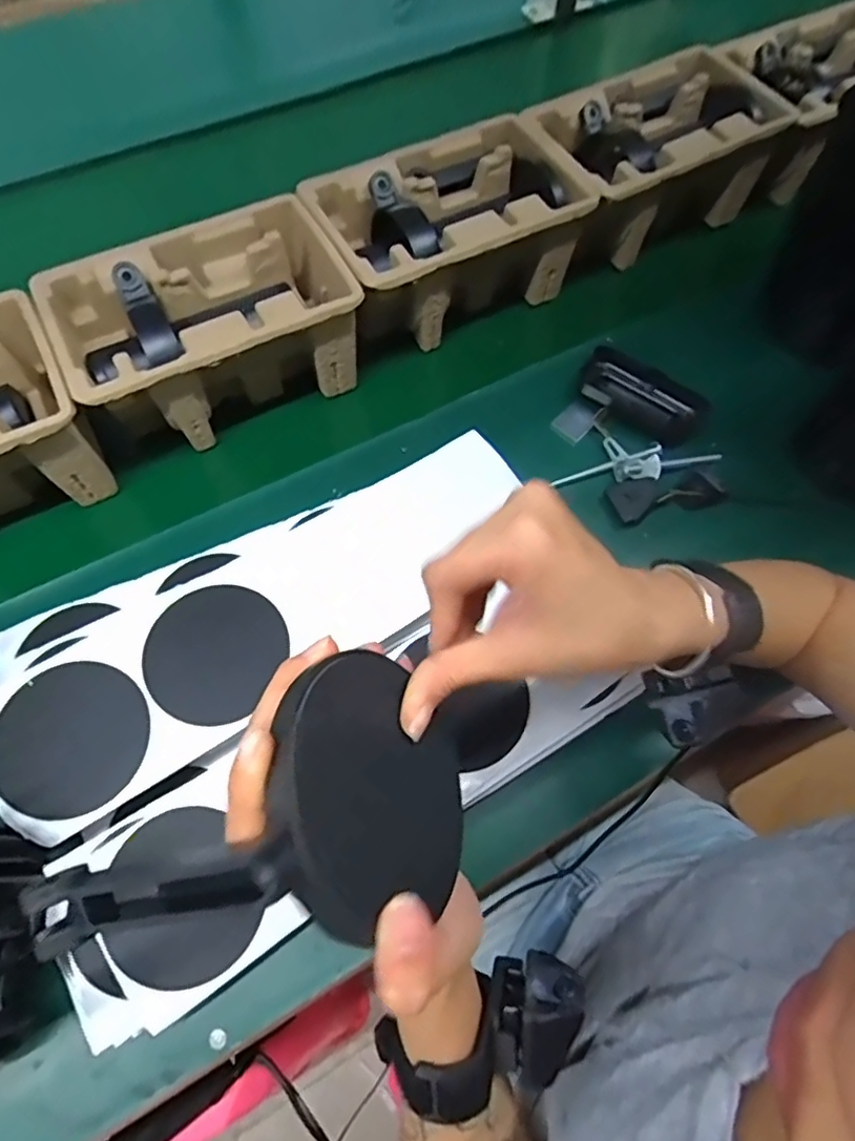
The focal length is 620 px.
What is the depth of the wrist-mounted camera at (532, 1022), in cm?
29.5
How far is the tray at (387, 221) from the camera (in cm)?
57.3
